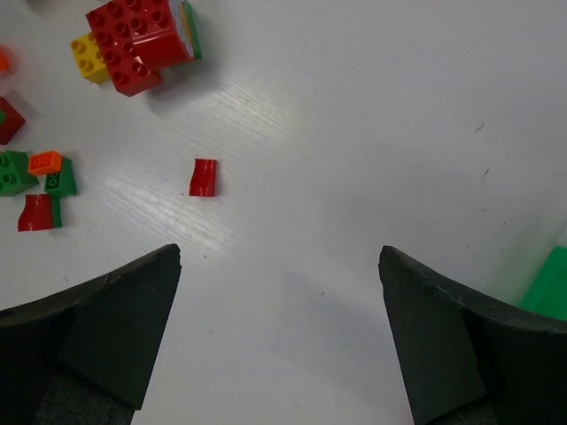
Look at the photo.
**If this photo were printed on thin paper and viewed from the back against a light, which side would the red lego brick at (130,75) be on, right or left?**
right

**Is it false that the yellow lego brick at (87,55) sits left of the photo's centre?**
no

